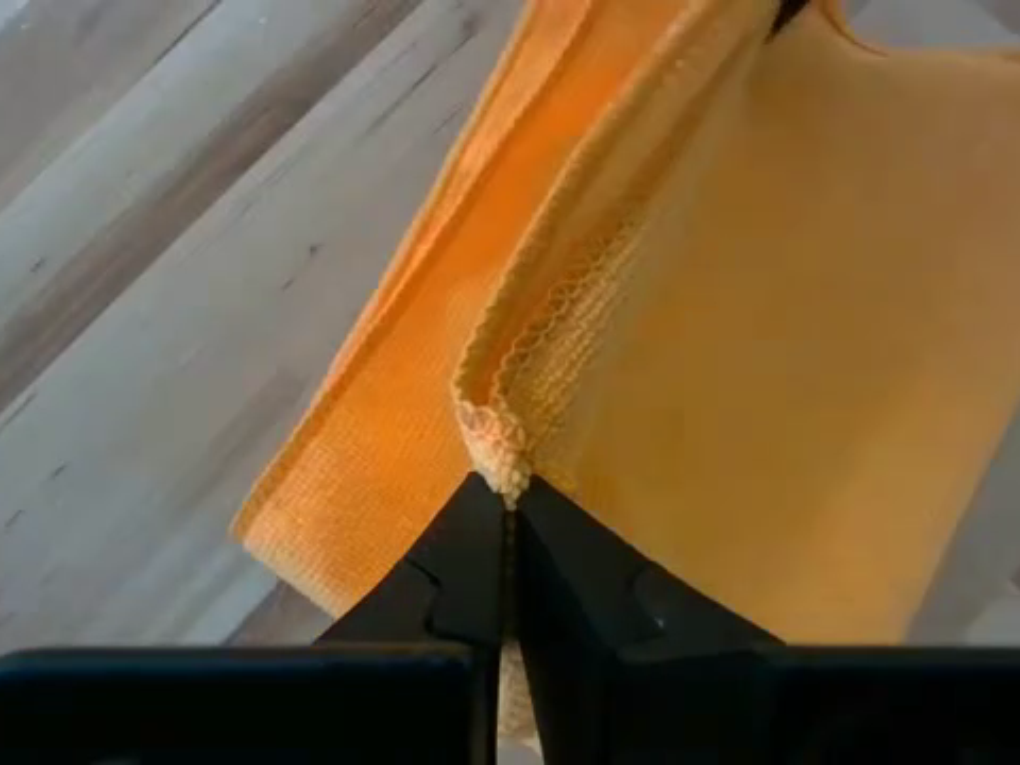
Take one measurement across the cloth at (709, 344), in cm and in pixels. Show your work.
True size ≈ 15.7 cm
Edge pixels: (427, 201), (977, 480)
Size in the image = sqrt((977 - 427)^2 + (480 - 201)^2) = 617 px
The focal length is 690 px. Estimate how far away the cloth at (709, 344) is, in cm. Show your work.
Distance = focal length * true size / size in the image = 690 * 15.7 / 617 = 17.6 cm
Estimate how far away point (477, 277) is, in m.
0.180
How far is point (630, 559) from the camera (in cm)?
7.5
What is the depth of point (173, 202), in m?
0.191
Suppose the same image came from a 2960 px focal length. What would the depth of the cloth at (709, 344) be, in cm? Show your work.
Distance = focal length * true size / size in the image = 2960 * 15.7 / 617 = 75.3 cm
